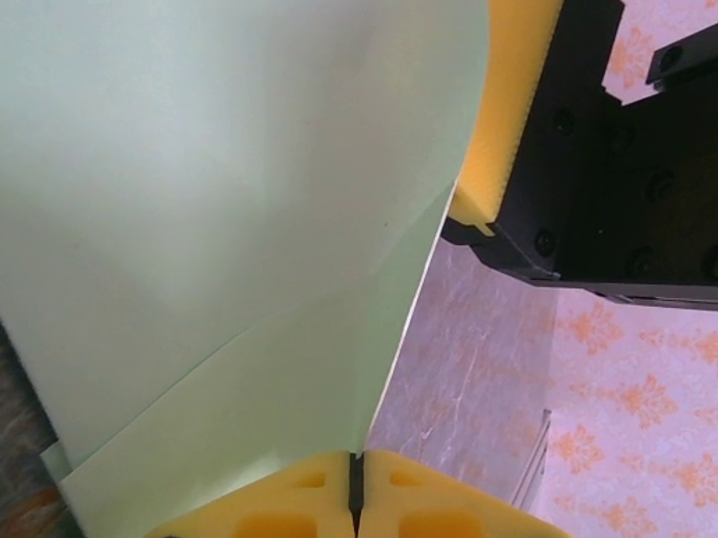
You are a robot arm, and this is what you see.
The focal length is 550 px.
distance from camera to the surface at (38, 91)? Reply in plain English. The surface at (38, 91) lies at roughly 6.2 cm from the camera.
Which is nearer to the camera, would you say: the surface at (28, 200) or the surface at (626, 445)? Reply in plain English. Out of the surface at (28, 200) and the surface at (626, 445), closest to the camera is the surface at (28, 200).
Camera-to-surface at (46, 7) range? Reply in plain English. The surface at (46, 7) has a depth from the camera of 6.1 cm.
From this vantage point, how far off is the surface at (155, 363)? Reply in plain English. The depth of the surface at (155, 363) is 8.1 cm.
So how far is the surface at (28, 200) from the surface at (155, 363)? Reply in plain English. The estimated distance from the surface at (155, 363) to the surface at (28, 200) is 3.0 cm.
